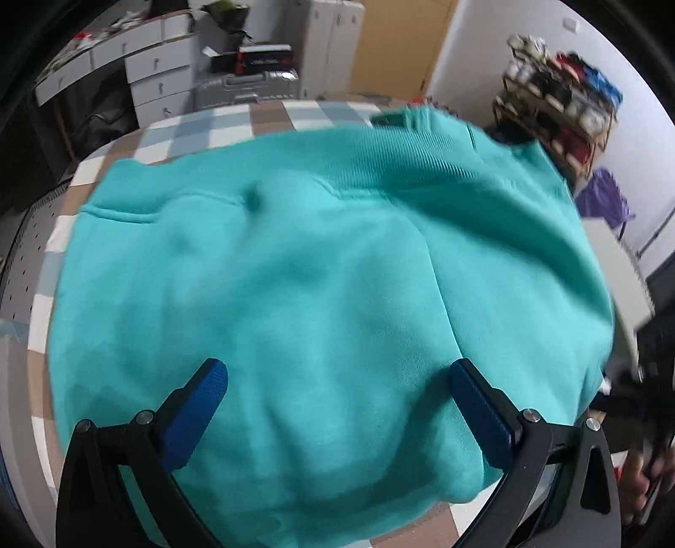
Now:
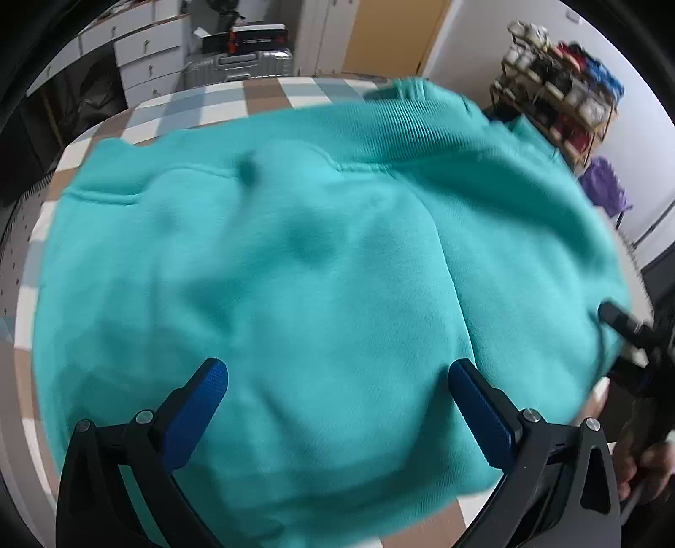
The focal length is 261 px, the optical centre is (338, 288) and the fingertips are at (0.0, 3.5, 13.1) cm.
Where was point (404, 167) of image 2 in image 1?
[403, 194]
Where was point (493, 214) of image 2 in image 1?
[487, 241]
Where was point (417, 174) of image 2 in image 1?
[415, 201]
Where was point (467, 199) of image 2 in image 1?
[463, 226]
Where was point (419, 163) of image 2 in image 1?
[417, 191]
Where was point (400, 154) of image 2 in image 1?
[400, 182]
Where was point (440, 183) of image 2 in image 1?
[437, 210]
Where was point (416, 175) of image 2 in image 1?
[414, 202]
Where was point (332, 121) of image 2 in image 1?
[335, 147]
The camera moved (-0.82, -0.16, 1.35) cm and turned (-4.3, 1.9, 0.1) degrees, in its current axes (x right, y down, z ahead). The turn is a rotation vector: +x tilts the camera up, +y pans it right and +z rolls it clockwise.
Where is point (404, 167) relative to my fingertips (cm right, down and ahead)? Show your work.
Match in image 1: (403, 194)
Lens distortion: too large to triangulate
Estimated depth ≈ 14.6 cm
Right of the camera ≈ 4.1 cm
Down from the camera ≈ -7.5 cm
From the fingertips = (right, down, depth) - fingertips = (4.1, -7.5, 14.6) - (0.0, 3.5, 13.1) = (4.1, -11.0, 1.5) cm
Between the fingers? no
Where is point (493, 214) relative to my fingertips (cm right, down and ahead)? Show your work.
Match in image 1: (487, 241)
Lens distortion: too large to triangulate
Estimated depth ≈ 14.5 cm
Right of the camera ≈ 10.2 cm
Down from the camera ≈ -4.9 cm
From the fingertips = (right, down, depth) - fingertips = (10.2, -4.9, 14.5) - (0.0, 3.5, 13.1) = (10.2, -8.4, 1.4) cm
Between the fingers? no
